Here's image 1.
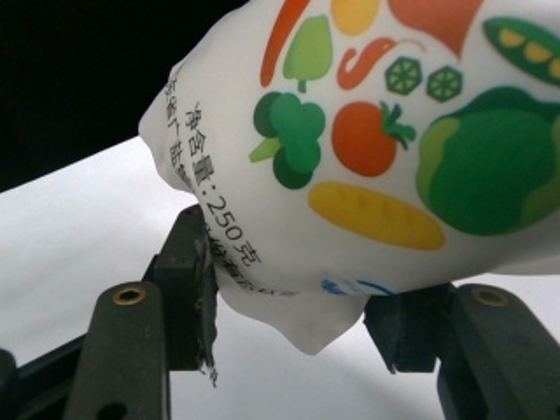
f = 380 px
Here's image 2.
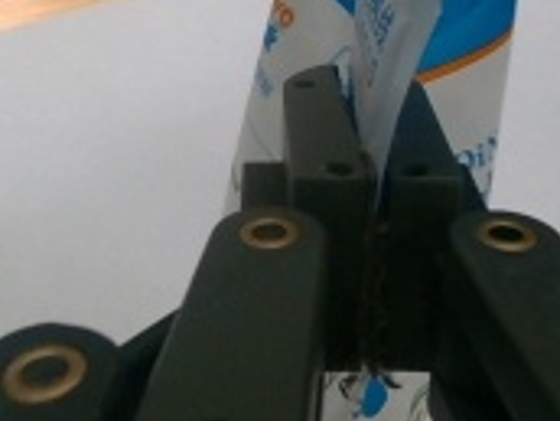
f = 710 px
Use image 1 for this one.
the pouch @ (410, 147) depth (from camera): 5.3 centimetres
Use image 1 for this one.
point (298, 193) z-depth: 6.4 centimetres
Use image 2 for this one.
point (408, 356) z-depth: 8.8 centimetres
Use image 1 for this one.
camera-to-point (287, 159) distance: 6.3 centimetres
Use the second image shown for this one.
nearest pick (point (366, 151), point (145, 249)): Point (366, 151)
